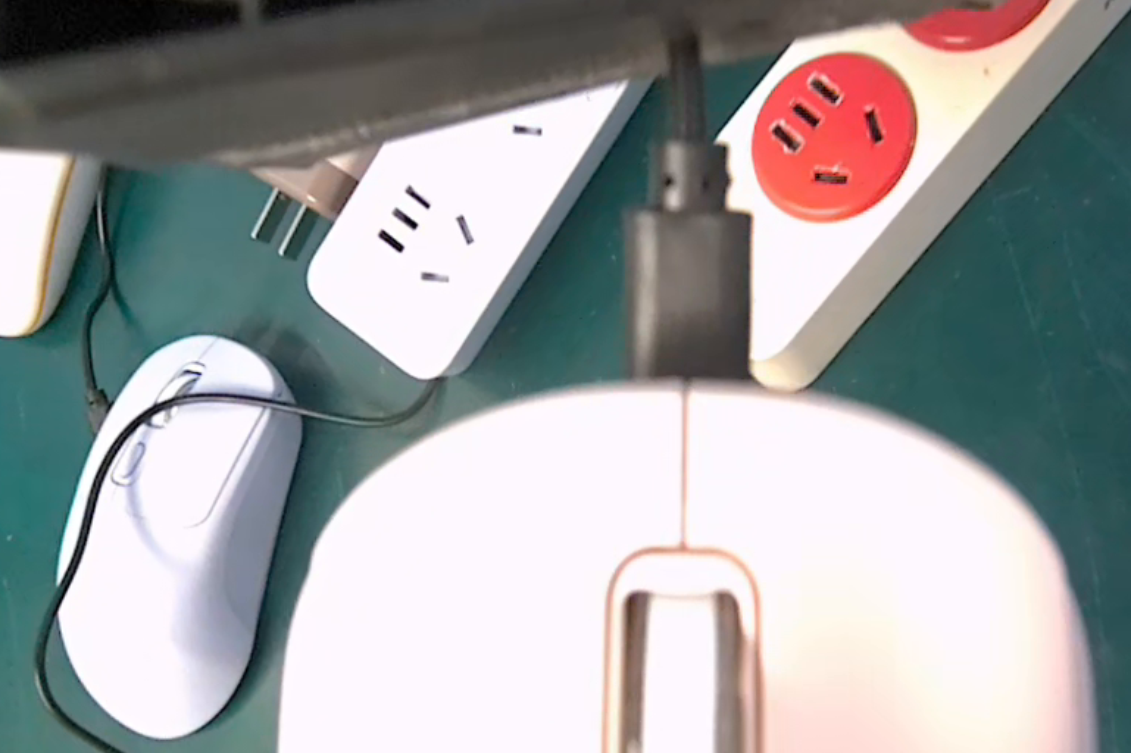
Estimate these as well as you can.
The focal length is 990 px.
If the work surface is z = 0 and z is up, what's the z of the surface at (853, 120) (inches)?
1.4 inches
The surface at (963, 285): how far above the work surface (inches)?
0.0 inches
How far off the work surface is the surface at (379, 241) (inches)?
1.4 inches
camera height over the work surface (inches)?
9.2 inches
